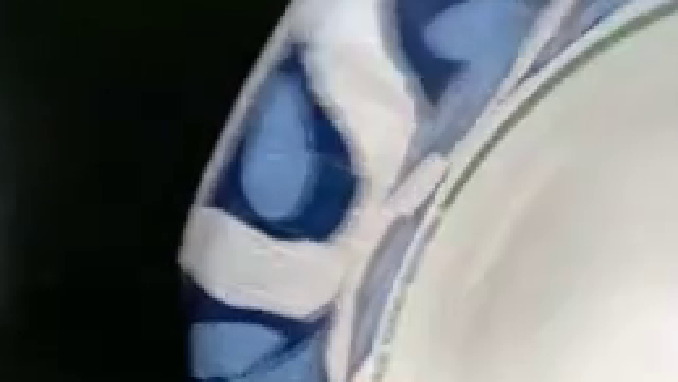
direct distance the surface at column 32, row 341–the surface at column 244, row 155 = 5.4 cm
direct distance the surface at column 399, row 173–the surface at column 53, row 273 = 5.4 cm
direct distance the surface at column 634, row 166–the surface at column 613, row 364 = 2.8 cm
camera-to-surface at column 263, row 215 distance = 7.5 cm
